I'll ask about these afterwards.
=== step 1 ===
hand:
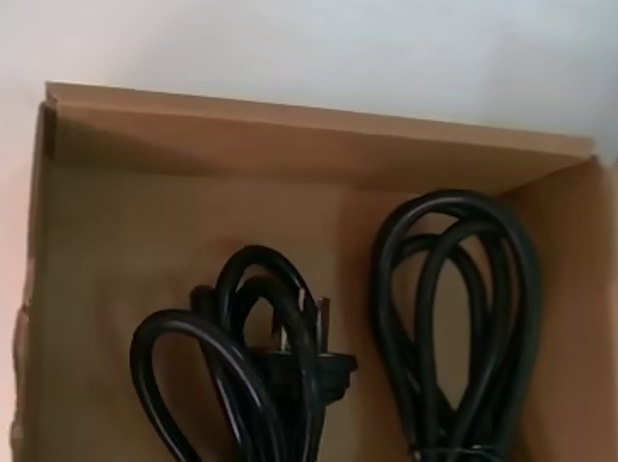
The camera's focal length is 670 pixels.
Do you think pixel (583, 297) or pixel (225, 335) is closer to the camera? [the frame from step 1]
pixel (225, 335)
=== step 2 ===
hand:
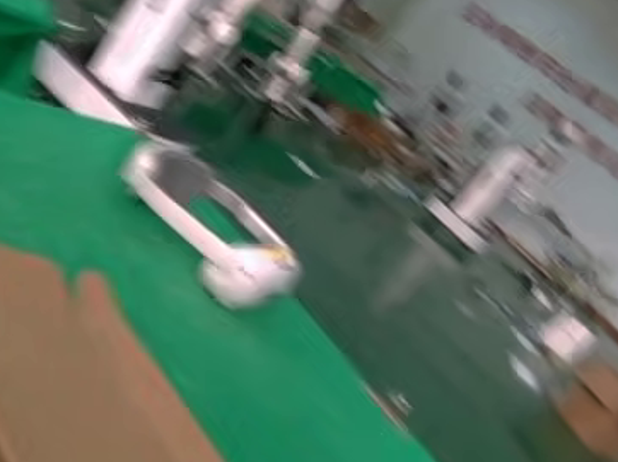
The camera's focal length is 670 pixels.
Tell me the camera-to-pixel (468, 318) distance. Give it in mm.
3919mm
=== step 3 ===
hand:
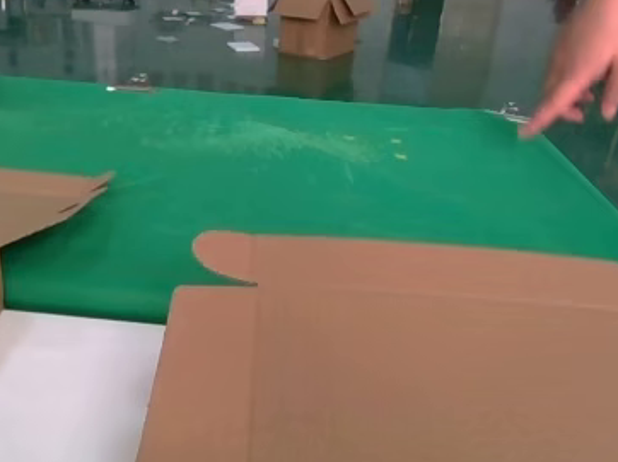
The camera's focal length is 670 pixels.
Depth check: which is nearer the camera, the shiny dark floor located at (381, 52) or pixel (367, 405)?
pixel (367, 405)
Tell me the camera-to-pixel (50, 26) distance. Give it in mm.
4167mm
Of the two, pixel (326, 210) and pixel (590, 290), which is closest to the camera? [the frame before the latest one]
pixel (326, 210)
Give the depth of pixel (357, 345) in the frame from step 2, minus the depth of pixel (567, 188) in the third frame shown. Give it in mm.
2094mm
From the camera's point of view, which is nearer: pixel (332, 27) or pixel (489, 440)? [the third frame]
pixel (489, 440)
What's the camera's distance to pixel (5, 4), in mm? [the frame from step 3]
4663mm
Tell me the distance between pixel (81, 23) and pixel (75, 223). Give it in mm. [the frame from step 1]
73mm
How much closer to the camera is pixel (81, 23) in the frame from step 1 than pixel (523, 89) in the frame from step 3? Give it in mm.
3366mm
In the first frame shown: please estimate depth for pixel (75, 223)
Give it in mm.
217mm
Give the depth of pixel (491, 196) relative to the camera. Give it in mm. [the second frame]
5057mm
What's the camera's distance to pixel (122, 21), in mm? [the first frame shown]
239mm
